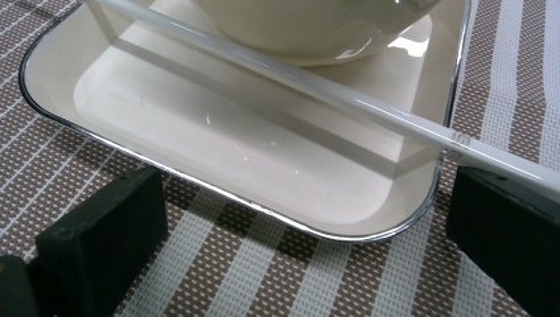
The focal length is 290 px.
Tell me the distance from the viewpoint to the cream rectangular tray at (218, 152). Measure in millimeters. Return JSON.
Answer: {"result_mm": 108}
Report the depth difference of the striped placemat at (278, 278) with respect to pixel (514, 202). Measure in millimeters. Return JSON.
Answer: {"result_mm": 26}
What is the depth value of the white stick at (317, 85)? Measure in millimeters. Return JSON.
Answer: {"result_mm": 100}
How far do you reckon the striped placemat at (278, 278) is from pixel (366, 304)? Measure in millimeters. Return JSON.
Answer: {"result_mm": 28}
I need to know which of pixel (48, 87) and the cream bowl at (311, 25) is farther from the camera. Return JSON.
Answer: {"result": "pixel (48, 87)"}
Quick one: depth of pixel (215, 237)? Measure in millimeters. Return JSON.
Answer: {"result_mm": 96}
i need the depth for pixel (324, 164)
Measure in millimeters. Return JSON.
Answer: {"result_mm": 107}
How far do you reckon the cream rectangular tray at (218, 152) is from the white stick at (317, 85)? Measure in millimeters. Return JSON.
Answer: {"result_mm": 44}
